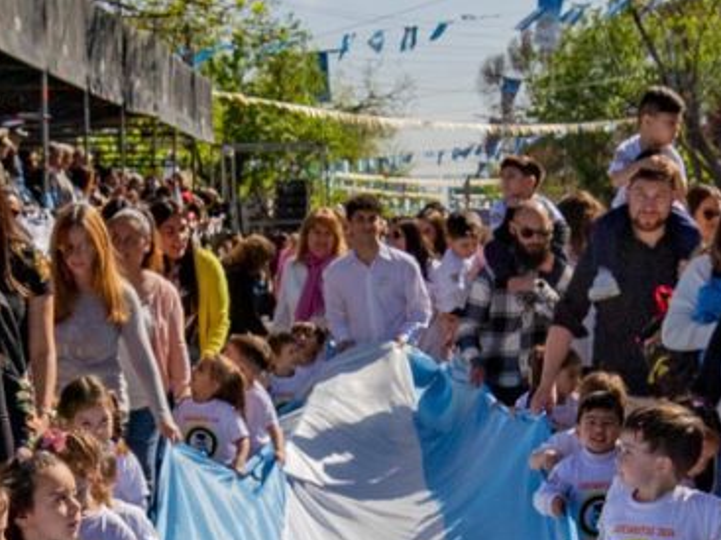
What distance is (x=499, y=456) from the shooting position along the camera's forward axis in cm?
1019

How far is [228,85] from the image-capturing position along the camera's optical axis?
4462 centimetres

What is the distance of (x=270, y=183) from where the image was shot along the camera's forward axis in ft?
158

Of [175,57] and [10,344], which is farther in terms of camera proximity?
[175,57]

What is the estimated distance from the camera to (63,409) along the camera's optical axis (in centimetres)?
699

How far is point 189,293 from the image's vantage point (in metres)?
12.8

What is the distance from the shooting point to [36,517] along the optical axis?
5.27 metres

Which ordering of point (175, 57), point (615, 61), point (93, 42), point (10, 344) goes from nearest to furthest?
point (10, 344) → point (93, 42) → point (175, 57) → point (615, 61)

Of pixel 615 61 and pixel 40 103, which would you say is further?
pixel 615 61

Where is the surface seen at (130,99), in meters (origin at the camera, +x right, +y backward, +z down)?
(-2.95, -22.80, -2.19)

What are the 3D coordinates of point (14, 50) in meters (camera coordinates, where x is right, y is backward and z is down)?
(-3.15, -16.19, -2.00)

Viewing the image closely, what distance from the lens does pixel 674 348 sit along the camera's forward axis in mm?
7738

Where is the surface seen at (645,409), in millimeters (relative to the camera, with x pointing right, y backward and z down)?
(976, -6133, 480)

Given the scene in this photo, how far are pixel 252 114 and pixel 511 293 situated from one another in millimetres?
33768

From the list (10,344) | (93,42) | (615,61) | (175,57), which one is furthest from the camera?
(615,61)

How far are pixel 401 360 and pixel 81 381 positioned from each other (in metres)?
6.23

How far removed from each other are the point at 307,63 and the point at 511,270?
47.1 meters

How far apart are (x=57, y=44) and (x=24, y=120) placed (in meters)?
6.11

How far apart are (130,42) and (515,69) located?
34.1m

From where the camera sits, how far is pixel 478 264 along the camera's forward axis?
1173 cm

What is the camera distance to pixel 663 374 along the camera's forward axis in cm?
797

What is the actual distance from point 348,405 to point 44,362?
6121 millimetres
